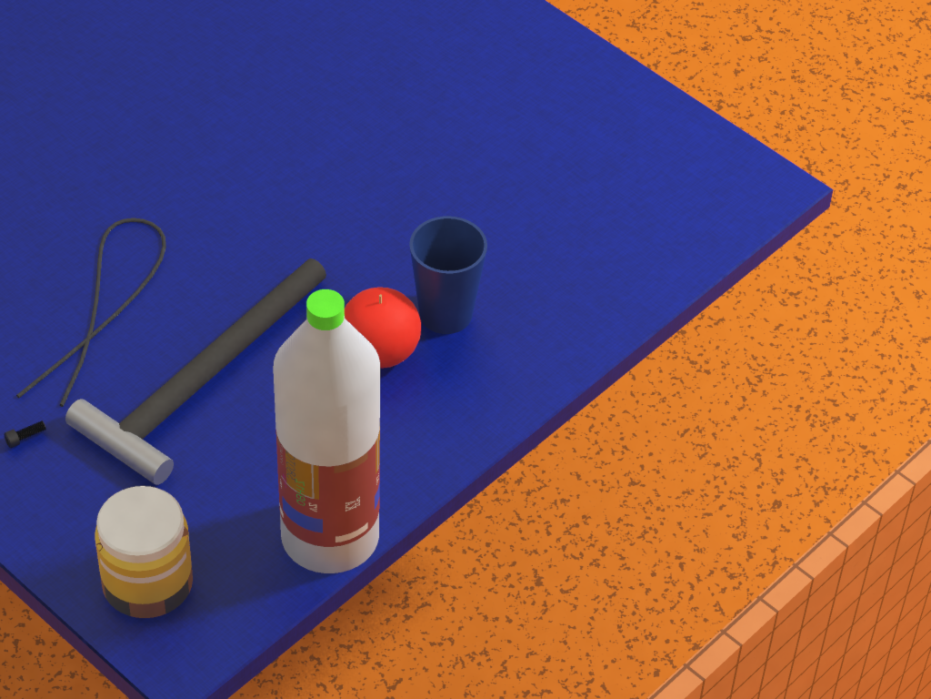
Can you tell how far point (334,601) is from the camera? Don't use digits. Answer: two hundred sixteen centimetres
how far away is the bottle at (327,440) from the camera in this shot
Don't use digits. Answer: two hundred two centimetres
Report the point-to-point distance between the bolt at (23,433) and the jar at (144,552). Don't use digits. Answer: twenty-five centimetres
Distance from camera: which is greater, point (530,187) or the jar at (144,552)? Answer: point (530,187)
